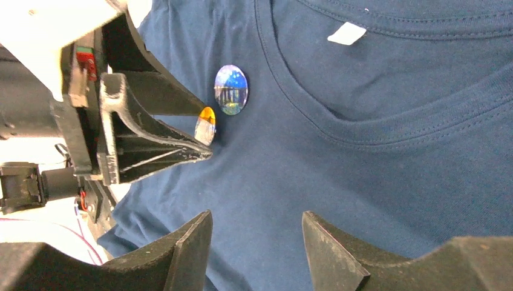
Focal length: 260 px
In a selfie-style mirrored version of this photo, is the garment at column 366, row 140 on the right side? Answer: no
To drop the garment at column 366, row 140 out of the shot soonest, which way should the camera pan, left or right? Answer: left
